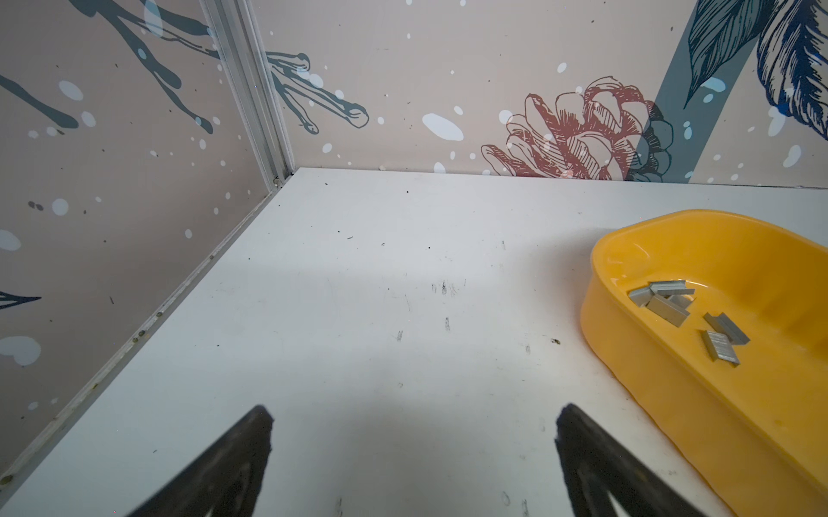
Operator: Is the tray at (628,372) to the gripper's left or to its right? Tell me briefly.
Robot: I'd say right.
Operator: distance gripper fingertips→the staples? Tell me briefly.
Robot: approx 0.248 metres
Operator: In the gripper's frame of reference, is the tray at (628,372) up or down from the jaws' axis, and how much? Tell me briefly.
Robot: Go 0.058 metres down.
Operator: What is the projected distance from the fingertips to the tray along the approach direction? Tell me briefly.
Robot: That'd be 0.069 metres.
